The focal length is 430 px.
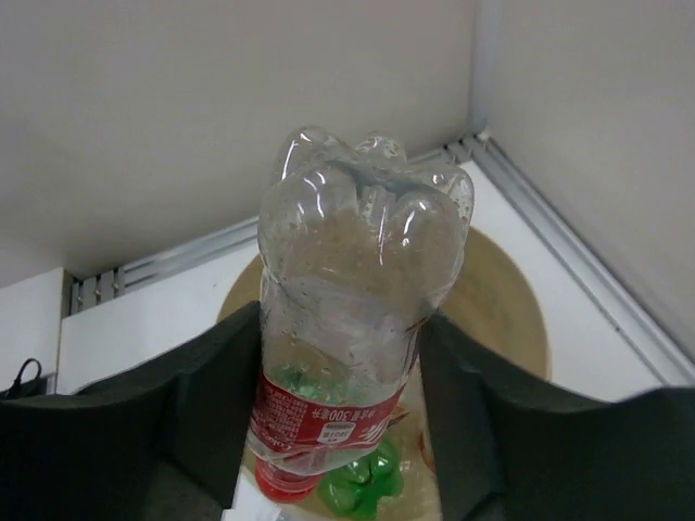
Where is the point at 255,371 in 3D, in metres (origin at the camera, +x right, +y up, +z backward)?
(-0.032, -0.036, -0.132)

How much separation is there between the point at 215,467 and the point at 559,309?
531 millimetres

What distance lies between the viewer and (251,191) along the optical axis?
0.707 m

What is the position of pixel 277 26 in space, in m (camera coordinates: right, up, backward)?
(-0.100, 0.289, -0.529)

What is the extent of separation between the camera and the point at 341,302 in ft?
0.354

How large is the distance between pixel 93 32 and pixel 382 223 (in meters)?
0.525

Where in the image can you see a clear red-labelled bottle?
[345,315]

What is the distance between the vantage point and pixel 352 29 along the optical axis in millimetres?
567

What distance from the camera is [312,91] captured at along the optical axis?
0.614m

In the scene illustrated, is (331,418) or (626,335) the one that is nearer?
(331,418)

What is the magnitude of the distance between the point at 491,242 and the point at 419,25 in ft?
1.377

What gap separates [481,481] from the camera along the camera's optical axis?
7.1cm

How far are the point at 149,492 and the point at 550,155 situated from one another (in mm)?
652

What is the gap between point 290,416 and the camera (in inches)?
4.95

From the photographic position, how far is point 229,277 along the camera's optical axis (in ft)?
2.112

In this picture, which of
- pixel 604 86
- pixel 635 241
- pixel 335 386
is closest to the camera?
pixel 335 386

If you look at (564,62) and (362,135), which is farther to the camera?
(362,135)

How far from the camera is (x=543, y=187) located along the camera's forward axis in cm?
65.3
